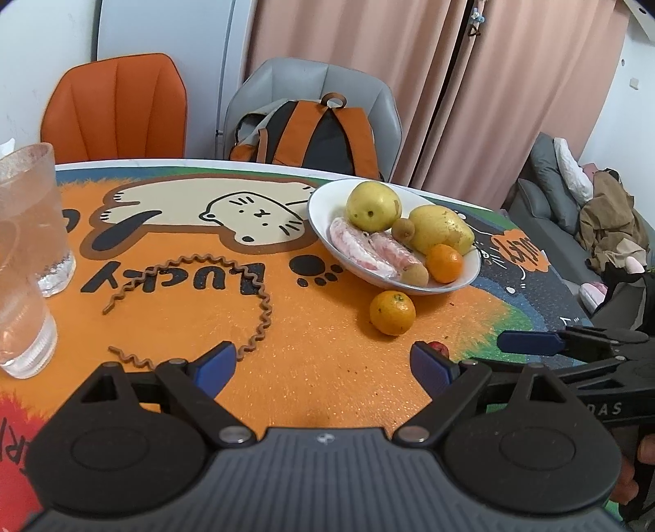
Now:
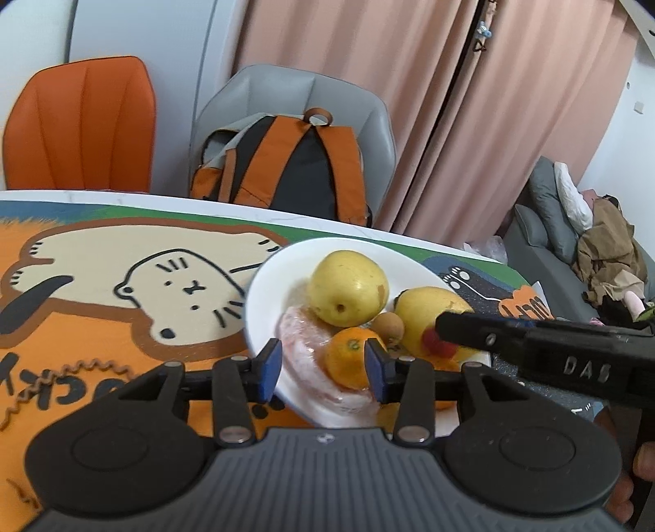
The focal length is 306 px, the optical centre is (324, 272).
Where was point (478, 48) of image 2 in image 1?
[473, 33]
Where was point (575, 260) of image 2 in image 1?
[578, 230]
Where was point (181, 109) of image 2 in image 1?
[208, 98]
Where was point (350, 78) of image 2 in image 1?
[358, 67]
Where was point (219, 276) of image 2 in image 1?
[278, 207]
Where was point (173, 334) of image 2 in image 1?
[252, 239]
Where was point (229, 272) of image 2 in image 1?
[285, 205]
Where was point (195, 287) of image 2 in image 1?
[262, 213]
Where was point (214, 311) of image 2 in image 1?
[279, 226]
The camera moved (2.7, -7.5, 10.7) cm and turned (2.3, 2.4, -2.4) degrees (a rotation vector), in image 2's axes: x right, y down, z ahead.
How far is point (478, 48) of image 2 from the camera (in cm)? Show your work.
In image 1: (473, 33)
Lens distortion: too large to triangulate
Estimated depth ≈ 102.8 cm
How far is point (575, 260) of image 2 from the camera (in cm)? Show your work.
In image 1: (578, 230)
Lens distortion: too large to triangulate
Estimated depth ≈ 149.9 cm
